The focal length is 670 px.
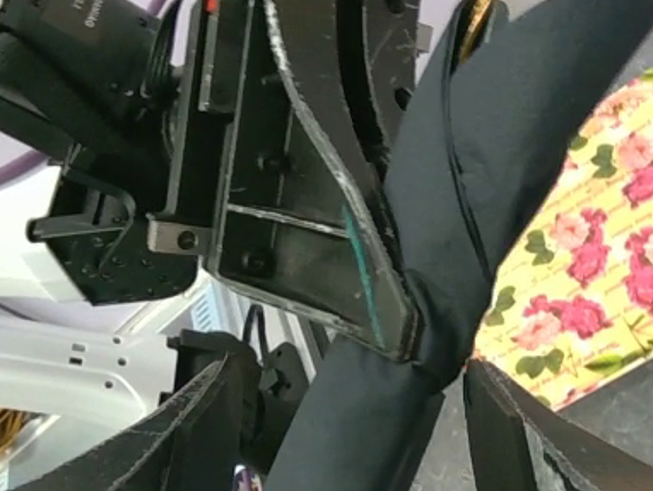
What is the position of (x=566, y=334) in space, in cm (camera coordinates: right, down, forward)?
(17.1, 6.3, 46.4)

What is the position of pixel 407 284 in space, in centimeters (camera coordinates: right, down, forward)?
(1.8, 0.9, 14.3)

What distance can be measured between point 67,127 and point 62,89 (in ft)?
0.052

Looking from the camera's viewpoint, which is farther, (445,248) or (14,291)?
(14,291)

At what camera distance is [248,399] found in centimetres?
50.7

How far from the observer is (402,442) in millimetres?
146

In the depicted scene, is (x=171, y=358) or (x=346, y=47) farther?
(x=171, y=358)

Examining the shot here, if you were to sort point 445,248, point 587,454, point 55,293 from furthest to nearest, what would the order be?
point 55,293
point 445,248
point 587,454

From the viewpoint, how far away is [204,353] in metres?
0.493

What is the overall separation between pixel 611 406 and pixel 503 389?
34.8 cm

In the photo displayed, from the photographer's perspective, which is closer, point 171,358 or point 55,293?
point 55,293

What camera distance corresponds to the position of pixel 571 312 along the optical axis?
470 mm

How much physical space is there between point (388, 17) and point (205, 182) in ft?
0.245

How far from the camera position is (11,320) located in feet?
1.484

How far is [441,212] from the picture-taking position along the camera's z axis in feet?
0.446

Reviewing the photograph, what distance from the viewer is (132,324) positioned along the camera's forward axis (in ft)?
2.729

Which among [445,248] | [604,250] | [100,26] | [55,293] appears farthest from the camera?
[604,250]

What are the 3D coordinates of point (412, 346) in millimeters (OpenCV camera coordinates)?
(18, 21, 141)

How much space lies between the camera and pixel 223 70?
0.651 feet

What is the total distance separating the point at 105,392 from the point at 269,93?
1.044ft

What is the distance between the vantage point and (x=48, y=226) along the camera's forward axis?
0.316 meters

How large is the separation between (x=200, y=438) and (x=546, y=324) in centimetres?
41.4
